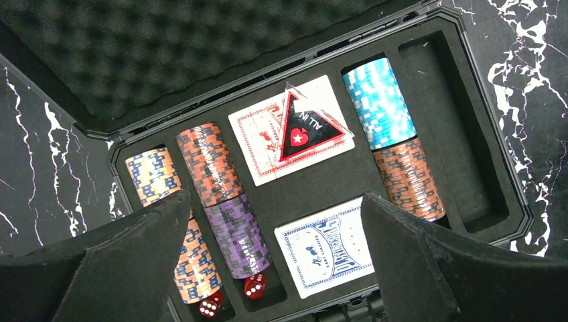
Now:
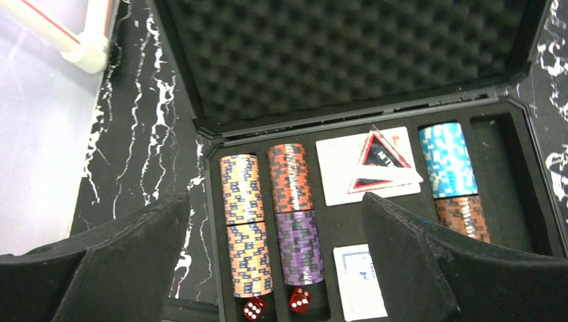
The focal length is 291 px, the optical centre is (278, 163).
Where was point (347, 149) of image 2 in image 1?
[265, 116]
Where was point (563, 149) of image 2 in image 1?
[506, 56]
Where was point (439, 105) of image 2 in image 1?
[360, 39]
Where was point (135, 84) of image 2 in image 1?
[8, 86]
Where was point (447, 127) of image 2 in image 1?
[373, 65]
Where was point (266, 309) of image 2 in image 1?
[223, 302]
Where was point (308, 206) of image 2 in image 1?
[235, 192]
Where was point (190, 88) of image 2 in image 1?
[55, 86]
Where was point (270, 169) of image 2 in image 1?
[184, 160]
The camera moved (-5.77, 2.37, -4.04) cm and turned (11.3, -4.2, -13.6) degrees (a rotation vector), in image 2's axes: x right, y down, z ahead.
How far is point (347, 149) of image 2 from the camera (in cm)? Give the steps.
In image 1: (265, 116)
Lens distortion: small
Without the rotation = (265, 116) rotated by (-11.3, 4.2, 13.6) degrees = (291, 174)
Parallax in x = 291 − 347 = -56 px
Pixels from centre = 291 − 278 = 13 px
Depth = (focal length × move right − pixels from centre × move ahead) / parallax = (291 × (-5.77) − 13 × (-4.04)) / (-56) = (-1679.07 − (-52.52)) / (-56) = -1626.55 / (-56) = 29.0 cm
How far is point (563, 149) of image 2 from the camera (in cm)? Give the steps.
In image 1: (506, 56)
Lens distortion: small
Without the rotation = (506, 56) rotated by (-11.3, 4.2, 13.6) degrees = (547, 172)
Parallax in y = 172 − 149 = 23 px
Pixels from centre = 172 − 163 = 9 px
Depth = (focal length × move down − pixels from centre × move ahead) / parallax = (291 × 2.37 − 9 × (-4.04)) / 23 = (689.67 − (-36.36)) / 23 = 726.03 / 23 = 31.6 cm
